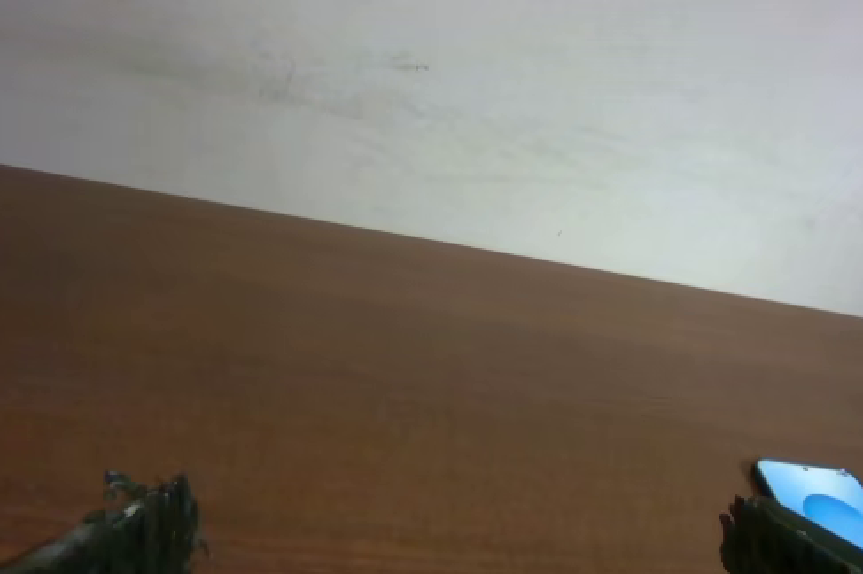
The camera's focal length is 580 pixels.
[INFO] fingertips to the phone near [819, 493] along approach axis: 22 cm.
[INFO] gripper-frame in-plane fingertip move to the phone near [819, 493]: Right 23 cm, down 20 cm.
